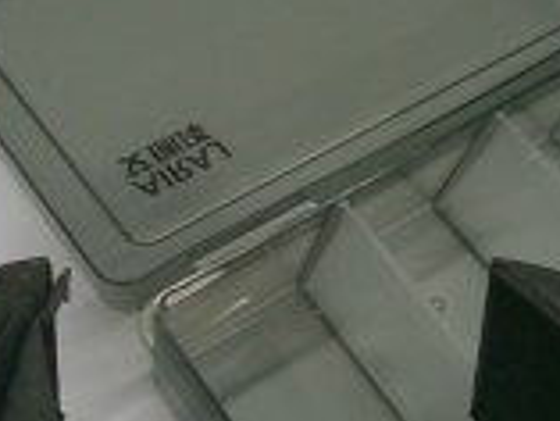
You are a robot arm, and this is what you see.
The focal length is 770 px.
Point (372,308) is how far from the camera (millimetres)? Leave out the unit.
180
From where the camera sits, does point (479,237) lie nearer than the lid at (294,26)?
Yes.
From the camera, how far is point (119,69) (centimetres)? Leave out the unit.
22.2
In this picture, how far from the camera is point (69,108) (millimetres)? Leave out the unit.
207
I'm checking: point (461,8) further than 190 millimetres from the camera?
Yes.
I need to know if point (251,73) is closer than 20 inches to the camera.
Yes.
